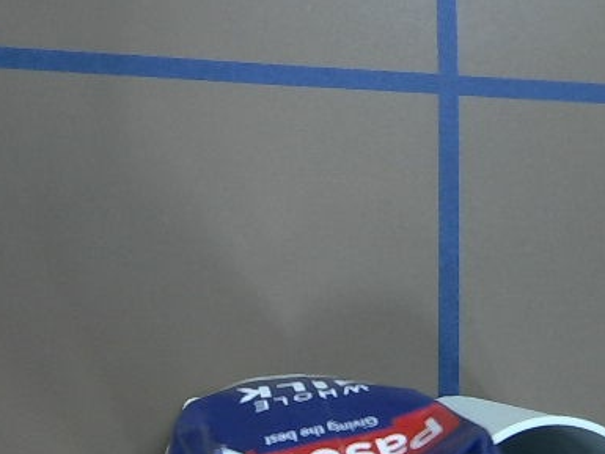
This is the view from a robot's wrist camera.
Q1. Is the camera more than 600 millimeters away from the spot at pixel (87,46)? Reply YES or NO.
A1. NO

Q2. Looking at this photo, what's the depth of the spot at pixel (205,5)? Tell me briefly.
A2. 333 millimeters or so.

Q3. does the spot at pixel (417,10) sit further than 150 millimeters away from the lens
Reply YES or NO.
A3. YES

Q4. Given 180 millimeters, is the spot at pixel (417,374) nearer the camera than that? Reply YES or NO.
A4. NO

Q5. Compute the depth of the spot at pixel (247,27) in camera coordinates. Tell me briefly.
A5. Approximately 334 millimeters.

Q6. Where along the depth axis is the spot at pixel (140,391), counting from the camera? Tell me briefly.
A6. Somewhere near 309 millimeters.

